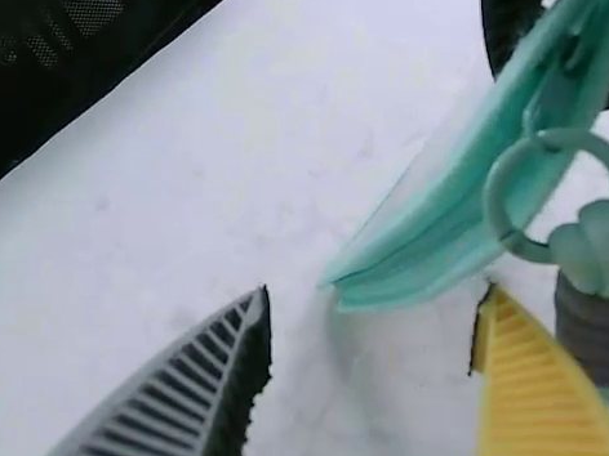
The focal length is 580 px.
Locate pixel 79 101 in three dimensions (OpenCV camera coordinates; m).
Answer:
(-0.247, -0.139, 0.635)

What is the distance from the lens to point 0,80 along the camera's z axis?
0.567 m

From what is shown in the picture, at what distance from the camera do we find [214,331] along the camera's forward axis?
4.64 inches

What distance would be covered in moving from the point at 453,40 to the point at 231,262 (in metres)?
0.209

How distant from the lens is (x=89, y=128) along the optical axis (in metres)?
0.473

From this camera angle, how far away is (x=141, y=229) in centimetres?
37.9

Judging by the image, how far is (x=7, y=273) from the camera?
39.9 cm

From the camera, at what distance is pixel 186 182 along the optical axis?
392 mm

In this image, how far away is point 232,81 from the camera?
1.456ft

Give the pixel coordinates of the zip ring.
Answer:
(558,183)

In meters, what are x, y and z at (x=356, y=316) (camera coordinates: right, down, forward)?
(0.026, 0.043, 0.287)

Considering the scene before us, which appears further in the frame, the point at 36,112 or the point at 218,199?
the point at 36,112

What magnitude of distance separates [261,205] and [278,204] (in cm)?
1.1

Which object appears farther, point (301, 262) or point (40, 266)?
point (40, 266)

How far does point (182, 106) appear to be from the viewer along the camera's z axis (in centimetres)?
44.8

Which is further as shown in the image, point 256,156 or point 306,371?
point 256,156

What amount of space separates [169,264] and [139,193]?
0.075 metres
